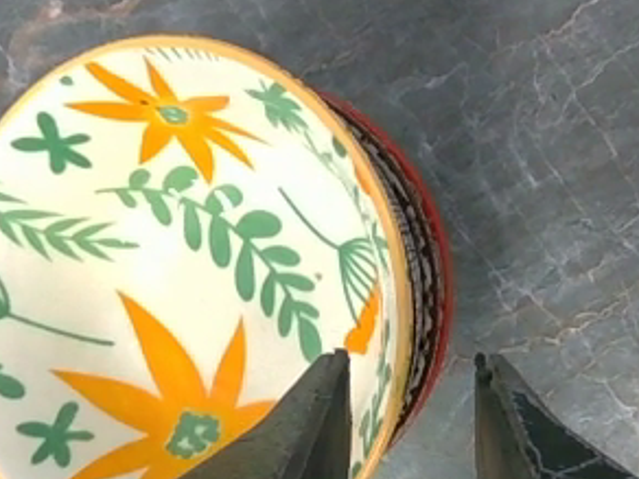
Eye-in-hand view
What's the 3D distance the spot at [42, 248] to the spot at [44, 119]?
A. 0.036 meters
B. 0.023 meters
A
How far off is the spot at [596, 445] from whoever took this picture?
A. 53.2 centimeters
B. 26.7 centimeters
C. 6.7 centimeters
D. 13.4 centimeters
B
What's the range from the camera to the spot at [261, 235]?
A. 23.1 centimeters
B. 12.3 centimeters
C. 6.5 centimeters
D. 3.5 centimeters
A
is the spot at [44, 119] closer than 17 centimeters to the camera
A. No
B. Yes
A
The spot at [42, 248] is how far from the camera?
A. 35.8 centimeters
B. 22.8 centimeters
B
